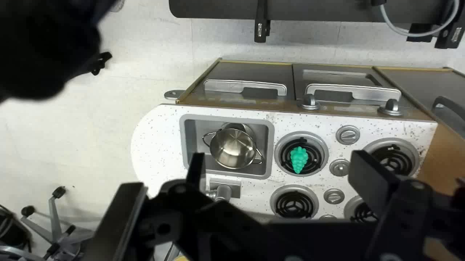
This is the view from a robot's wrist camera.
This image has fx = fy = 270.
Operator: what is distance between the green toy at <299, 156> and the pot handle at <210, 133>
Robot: Approximately 256 millimeters.
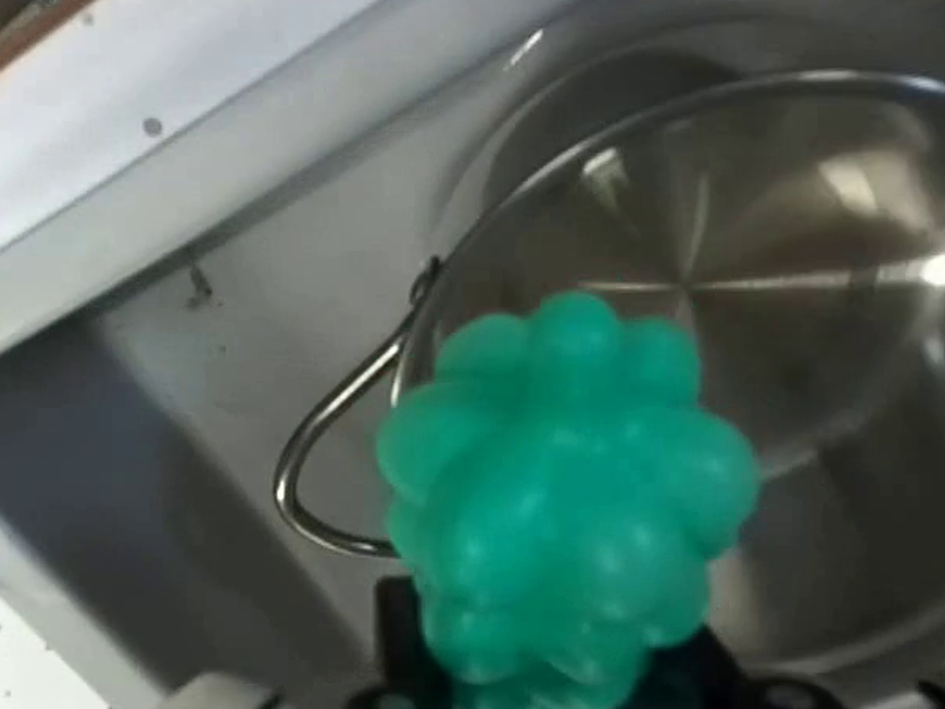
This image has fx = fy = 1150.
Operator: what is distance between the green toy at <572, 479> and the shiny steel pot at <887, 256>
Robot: Approximately 129 millimeters.
